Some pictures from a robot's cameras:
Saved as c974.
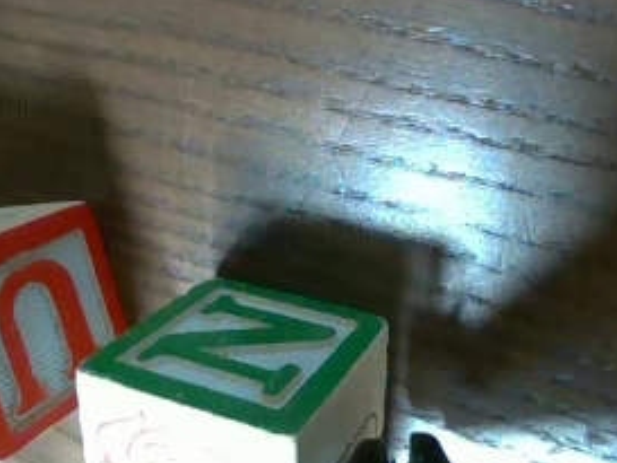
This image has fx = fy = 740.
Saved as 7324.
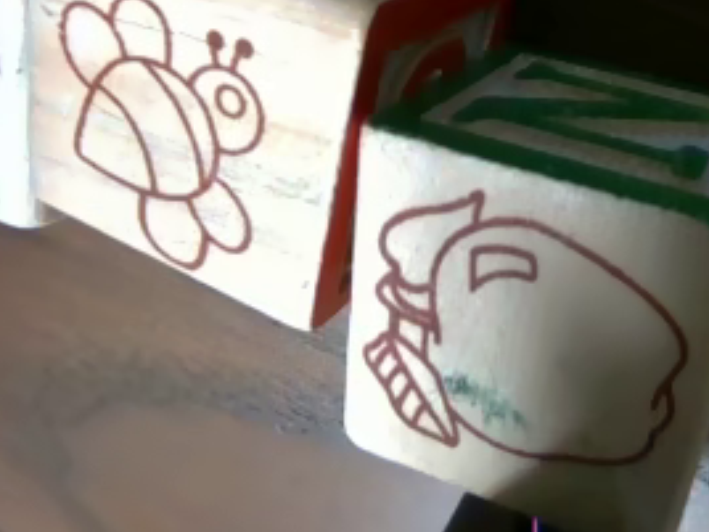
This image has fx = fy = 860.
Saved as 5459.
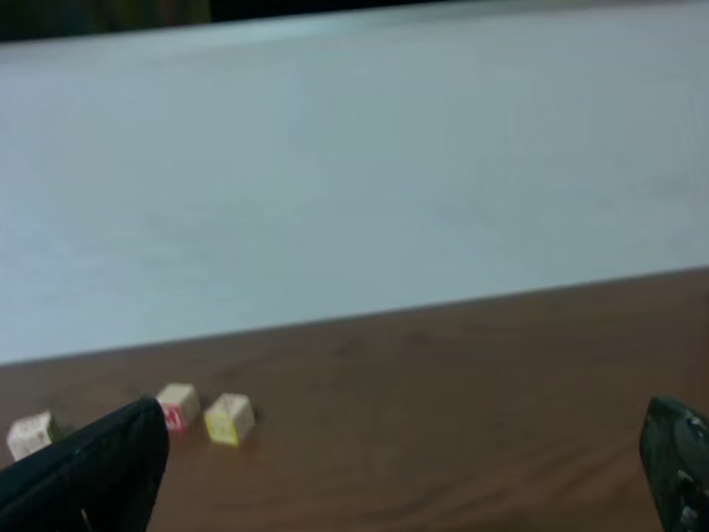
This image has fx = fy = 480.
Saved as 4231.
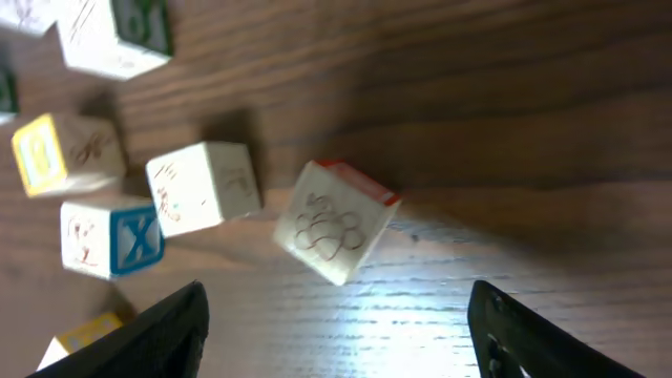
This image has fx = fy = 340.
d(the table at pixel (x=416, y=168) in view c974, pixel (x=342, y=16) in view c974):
2 cm
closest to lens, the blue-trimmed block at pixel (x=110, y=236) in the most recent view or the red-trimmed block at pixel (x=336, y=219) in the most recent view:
The red-trimmed block
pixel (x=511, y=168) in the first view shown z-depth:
8 cm
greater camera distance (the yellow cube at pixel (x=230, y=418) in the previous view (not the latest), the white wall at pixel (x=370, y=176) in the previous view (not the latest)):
The white wall
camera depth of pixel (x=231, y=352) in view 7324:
12 cm
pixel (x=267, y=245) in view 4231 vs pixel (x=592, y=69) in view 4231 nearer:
Pixel (x=592, y=69) in view 4231
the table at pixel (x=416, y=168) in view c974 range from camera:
9 cm
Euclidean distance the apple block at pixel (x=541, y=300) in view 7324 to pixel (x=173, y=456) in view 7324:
10 cm
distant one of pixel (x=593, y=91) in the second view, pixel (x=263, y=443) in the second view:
Pixel (x=263, y=443) in the second view
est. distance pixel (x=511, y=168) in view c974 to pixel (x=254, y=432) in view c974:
4 cm
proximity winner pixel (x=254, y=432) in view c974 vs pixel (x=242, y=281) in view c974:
Pixel (x=254, y=432) in view c974
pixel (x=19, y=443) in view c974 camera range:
11 cm
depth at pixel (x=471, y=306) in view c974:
9 cm
